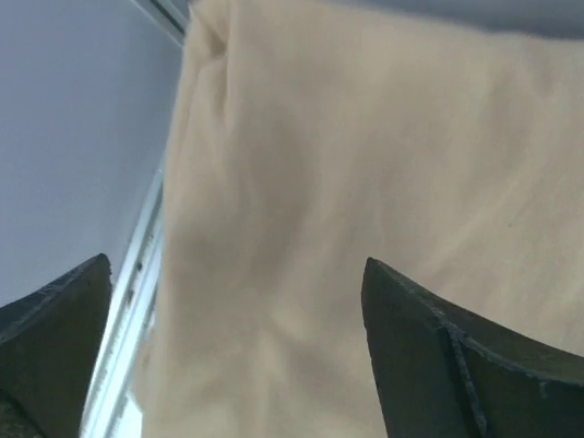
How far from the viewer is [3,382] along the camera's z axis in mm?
75

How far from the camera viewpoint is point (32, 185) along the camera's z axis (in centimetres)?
25.1

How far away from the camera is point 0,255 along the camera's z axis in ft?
0.804

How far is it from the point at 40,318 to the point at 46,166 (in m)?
0.195

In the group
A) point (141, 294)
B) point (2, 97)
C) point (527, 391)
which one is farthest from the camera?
point (141, 294)

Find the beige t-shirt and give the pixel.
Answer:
[424,221]

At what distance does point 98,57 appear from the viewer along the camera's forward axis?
267 millimetres

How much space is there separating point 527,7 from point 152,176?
260 millimetres

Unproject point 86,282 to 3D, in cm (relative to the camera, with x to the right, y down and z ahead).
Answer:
(-5.4, 1.7, 11.8)

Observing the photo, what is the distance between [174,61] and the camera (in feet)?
1.100

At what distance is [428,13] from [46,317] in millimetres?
246

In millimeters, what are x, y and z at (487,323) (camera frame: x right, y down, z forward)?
(39, 21, 100)

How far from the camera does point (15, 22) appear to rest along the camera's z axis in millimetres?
210

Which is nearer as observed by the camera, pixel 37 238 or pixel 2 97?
pixel 2 97

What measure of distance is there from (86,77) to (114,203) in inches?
3.71

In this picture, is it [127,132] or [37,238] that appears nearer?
[37,238]

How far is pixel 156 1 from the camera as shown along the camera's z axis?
291 mm

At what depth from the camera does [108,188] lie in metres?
0.313
